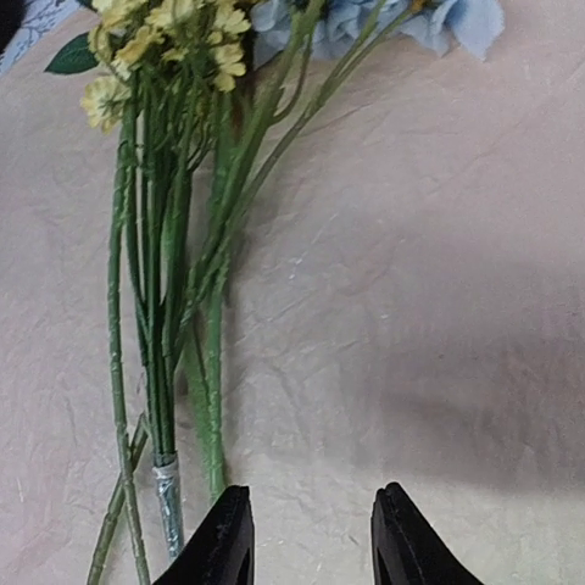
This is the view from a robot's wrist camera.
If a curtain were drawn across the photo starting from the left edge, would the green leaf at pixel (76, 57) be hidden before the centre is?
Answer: yes
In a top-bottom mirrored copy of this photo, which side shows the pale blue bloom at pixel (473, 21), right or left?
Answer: right
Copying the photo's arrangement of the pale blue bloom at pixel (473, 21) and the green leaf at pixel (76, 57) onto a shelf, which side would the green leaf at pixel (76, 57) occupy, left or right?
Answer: left
